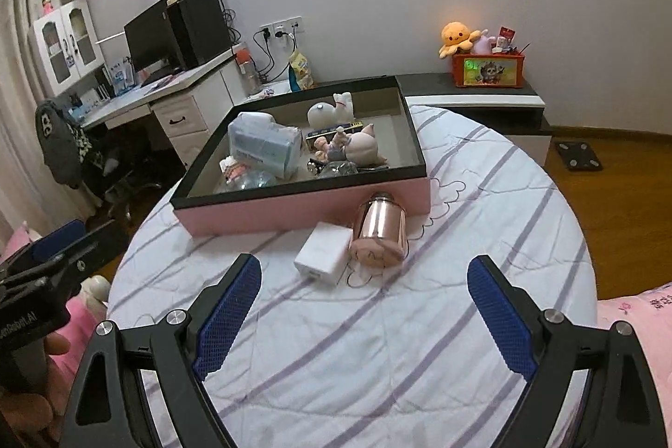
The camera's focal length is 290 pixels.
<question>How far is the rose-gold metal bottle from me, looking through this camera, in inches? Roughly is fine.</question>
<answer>About 9 inches.</answer>
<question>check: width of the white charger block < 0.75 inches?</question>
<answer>Nope.</answer>
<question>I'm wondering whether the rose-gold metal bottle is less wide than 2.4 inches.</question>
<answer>Yep.</answer>
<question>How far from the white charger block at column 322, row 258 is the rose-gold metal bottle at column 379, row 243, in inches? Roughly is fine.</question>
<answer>About 2 inches.</answer>
